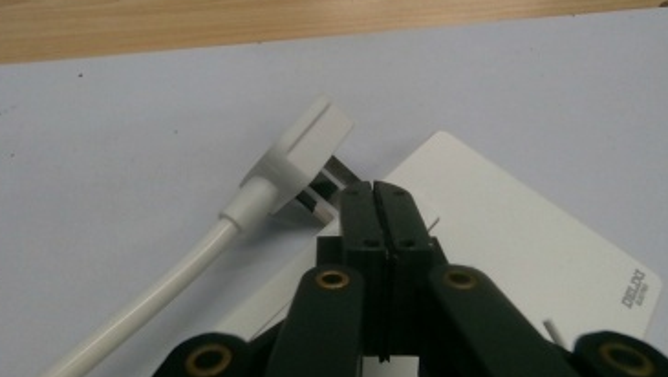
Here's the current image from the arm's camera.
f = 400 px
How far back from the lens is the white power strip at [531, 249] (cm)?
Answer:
It's 12.0 centimetres away.
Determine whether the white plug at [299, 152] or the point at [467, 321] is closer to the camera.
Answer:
the point at [467, 321]
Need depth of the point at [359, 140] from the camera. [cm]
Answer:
I'd say 17.2 centimetres.
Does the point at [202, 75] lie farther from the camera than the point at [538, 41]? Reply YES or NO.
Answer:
NO
